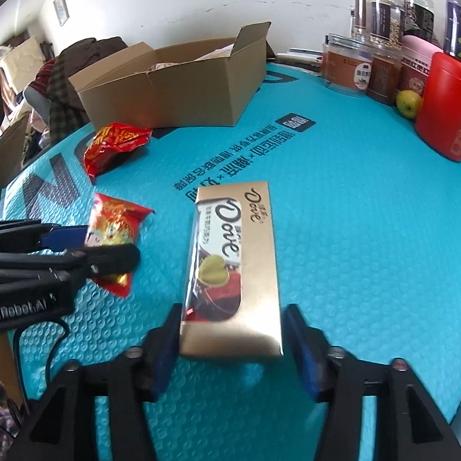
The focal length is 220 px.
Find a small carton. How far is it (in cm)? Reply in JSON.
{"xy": [231, 316], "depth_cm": 9.1}
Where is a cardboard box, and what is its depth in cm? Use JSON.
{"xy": [190, 93], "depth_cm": 19.9}
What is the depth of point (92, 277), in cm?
10.5
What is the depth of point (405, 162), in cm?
19.0
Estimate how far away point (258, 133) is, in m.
0.221
